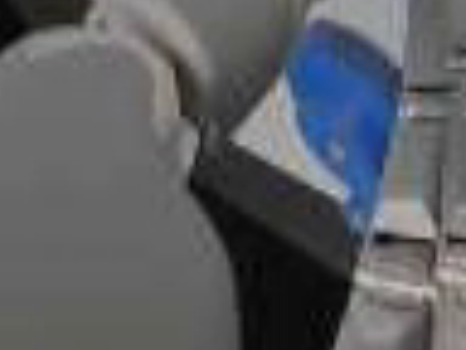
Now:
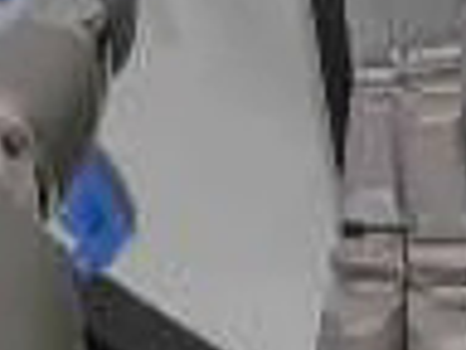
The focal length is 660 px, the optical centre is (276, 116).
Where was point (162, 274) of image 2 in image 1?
out of view
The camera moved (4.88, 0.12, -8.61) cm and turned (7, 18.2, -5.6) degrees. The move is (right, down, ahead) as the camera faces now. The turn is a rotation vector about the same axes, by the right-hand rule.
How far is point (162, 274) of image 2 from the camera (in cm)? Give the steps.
Match in image 1: out of view, so can't triangulate
Depth ≈ 33.2 cm
